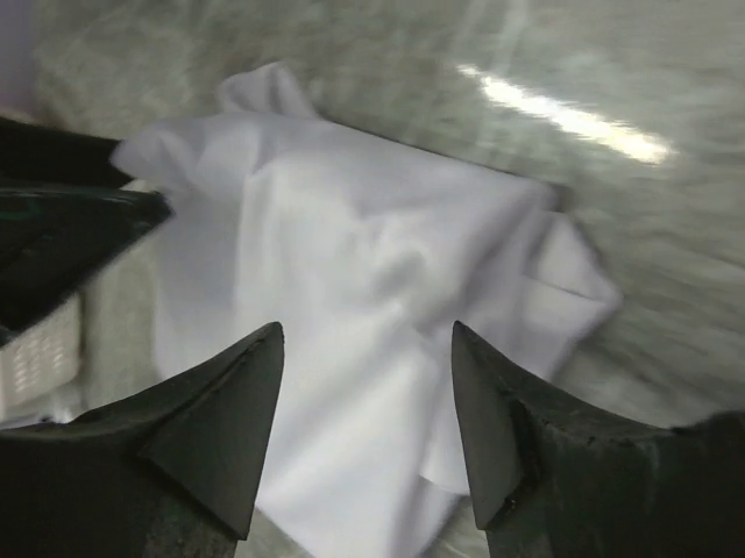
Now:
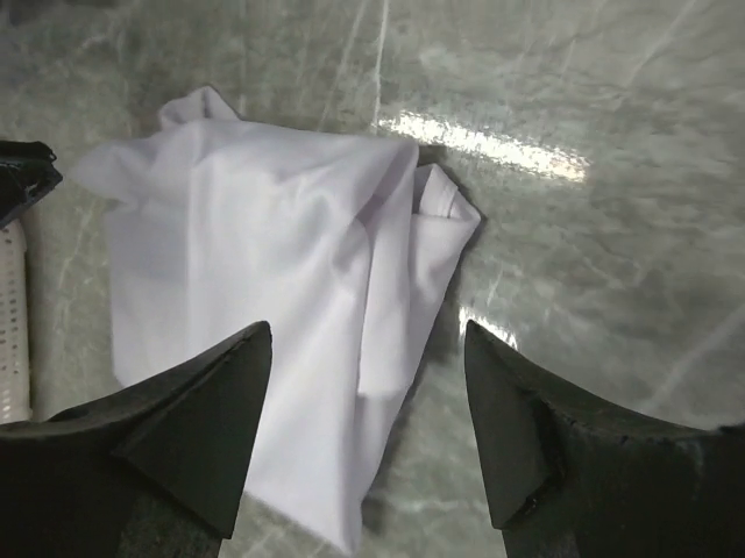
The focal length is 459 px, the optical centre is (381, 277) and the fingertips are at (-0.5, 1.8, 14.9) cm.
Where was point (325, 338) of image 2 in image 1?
[392, 405]
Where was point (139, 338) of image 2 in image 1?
[181, 344]
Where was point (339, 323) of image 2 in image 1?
[411, 393]
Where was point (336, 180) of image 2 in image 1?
[439, 234]
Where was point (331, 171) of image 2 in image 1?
[431, 218]
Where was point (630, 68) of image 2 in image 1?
out of view
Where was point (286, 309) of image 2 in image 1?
[349, 359]
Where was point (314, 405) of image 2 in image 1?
[371, 470]
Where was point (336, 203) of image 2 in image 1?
[437, 264]
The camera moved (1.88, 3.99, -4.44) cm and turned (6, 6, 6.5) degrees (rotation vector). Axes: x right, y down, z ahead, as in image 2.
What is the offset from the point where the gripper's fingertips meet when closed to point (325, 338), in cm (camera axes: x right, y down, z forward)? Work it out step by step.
Match in image 1: (392, 405)
Lens distortion: small
Corrected for the turn = (392, 405) rotated by (-6, -6, -6.5) degrees = (361, 459)
Parallax in y = 459 - 338 = 121 px
Pixels from centre = 459 - 277 = 182 px
Depth = (focal length * move down - pixels from centre * move ahead) / parallax = (459 * 3.99 - 182 * (-4.44)) / 121 = (1831.41 - (-808.08)) / 121 = 2639.49 / 121 = 21.8 cm
Right of the camera = (x - centre x) * depth / focal length = (325 - 381) * 21.8 / 459 = -2.7 cm
Down from the camera = (y - centre y) * depth / focal length = (338 - 277) * 21.8 / 459 = 2.9 cm
From the fingertips = (right, down, depth) - fingertips = (-2.7, 2.9, 21.8) - (-0.5, 1.8, 14.9) = (-2.2, 1.1, 6.9) cm
Is that point where the fingertips would close? no
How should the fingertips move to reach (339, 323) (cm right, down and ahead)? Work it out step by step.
Match in image 1: (411, 393)
Lens distortion: small
Corrected for the turn = (411, 393) rotated by (-6, -6, -6.5) degrees = (379, 444)
Parallax in y = 444 - 323 = 121 px
Pixels from centre = 444 - 277 = 167 px
Depth = (focal length * move down - pixels from centre * move ahead) / parallax = (459 * 3.99 - 167 * (-4.44)) / 121 = (1831.41 - (-741.48)) / 121 = 2572.89 / 121 = 21.3 cm
Right of the camera = (x - centre x) * depth / focal length = (339 - 381) * 21.3 / 459 = -1.9 cm
Down from the camera = (y - centre y) * depth / focal length = (323 - 277) * 21.3 / 459 = 2.1 cm
From the fingertips = (right, down, depth) - fingertips = (-1.9, 2.1, 21.3) - (-0.5, 1.8, 14.9) = (-1.4, 0.3, 6.4) cm
Is that point where the fingertips would close? no
